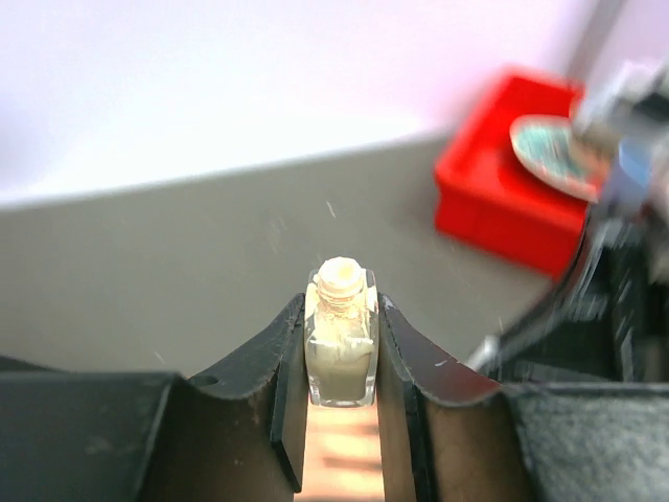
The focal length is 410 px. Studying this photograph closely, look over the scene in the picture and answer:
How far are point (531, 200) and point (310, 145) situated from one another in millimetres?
316

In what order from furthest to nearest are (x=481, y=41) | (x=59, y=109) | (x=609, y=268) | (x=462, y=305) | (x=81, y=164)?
1. (x=481, y=41)
2. (x=81, y=164)
3. (x=59, y=109)
4. (x=462, y=305)
5. (x=609, y=268)

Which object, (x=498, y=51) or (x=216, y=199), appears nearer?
(x=216, y=199)

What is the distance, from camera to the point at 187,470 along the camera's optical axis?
4.3cm

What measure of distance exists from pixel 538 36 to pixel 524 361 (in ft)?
2.209

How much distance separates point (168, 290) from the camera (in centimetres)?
37.1

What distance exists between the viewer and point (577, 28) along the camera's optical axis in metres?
0.711

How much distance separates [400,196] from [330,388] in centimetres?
43.1

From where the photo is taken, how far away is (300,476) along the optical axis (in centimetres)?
10.9

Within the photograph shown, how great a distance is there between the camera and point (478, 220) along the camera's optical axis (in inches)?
16.69

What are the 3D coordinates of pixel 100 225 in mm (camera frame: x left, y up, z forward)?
(251, 28, 426)

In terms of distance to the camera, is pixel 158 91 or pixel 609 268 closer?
pixel 609 268

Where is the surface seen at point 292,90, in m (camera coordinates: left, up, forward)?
(0.062, 0.210, 0.531)

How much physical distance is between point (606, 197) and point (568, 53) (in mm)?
711

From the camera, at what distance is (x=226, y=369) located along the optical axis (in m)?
0.082

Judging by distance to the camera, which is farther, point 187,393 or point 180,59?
point 180,59

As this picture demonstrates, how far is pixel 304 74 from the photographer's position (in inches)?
20.74

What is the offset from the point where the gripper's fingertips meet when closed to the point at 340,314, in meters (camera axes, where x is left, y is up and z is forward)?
(0.001, 0.002, -0.040)

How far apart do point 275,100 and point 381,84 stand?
0.164m

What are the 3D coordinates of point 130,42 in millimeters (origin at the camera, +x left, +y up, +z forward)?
(216, 215, 415)

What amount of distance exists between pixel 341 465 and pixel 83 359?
0.701 feet

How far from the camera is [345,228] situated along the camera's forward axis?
1.522ft

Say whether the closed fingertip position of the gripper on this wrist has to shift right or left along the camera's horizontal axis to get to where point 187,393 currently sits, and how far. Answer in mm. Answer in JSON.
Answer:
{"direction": "left", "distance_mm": 16}

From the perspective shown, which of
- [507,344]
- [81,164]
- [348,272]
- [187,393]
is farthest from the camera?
[81,164]

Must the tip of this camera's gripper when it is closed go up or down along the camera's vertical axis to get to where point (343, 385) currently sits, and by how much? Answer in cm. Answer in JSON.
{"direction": "down", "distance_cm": 1.9}

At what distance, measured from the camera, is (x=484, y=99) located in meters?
0.714

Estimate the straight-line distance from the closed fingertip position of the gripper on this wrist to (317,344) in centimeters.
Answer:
4.2
